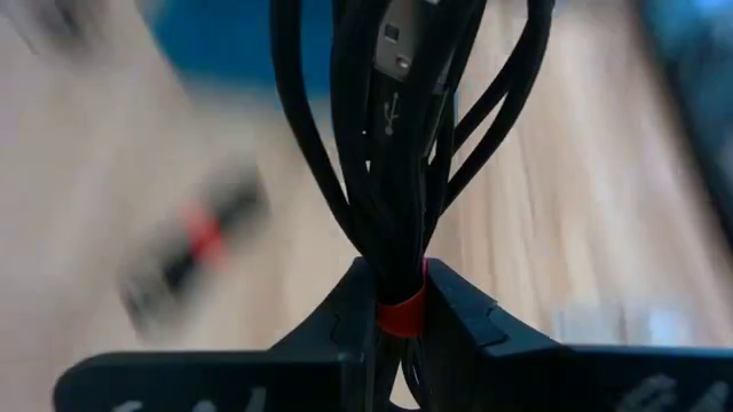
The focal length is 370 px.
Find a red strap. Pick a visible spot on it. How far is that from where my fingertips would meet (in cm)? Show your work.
Where the fingertips would meet: pixel (402, 272), depth: about 10.9 cm
Red strap: pixel (199, 221), depth: about 29.8 cm
Ahead = object depth - fingertip depth = 29.8 - 10.9 = 18.9 cm
Right of the fingertips: about -14.4 cm
Down from the fingertips: about -0.8 cm
Distance = sqrt(ahead^2 + right^2 + down^2) = sqrt(18.9^2 + (-14.4)^2 + (-0.8)^2) = 23.8 cm
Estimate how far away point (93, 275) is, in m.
0.269
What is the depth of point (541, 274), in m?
0.312
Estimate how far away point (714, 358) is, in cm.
3.5
